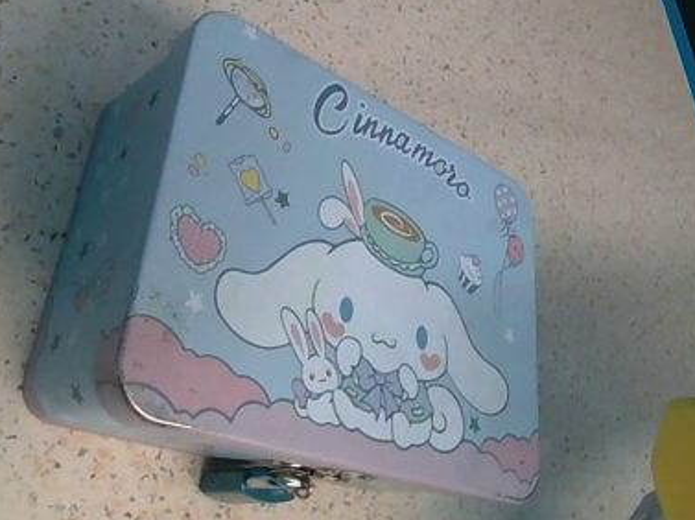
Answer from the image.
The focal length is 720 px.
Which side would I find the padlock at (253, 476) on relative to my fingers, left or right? Left.
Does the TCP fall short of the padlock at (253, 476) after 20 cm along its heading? No.
